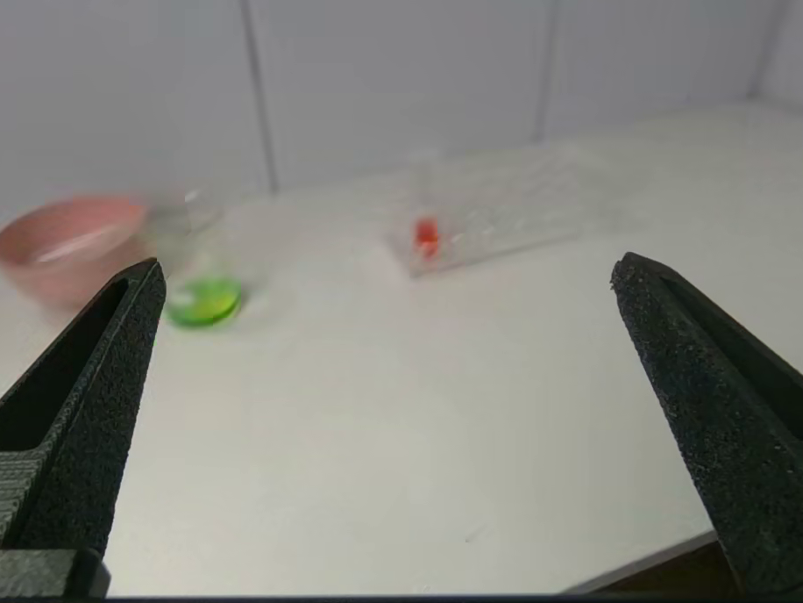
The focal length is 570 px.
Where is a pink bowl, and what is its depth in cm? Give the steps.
Position in the image: (70, 242)
Opposite edges: (17, 286), (132, 200)
Span in pixels = √((132 − 17)² + (286 − 200)²) = 144 px
Physical span ≈ 14.8 cm
Depth = focal length × physical span ÷ span in pixels = 570 × 14.8 ÷ 144 = 58.6 cm
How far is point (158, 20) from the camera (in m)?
0.591
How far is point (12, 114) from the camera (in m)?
0.604
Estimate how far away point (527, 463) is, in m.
0.387
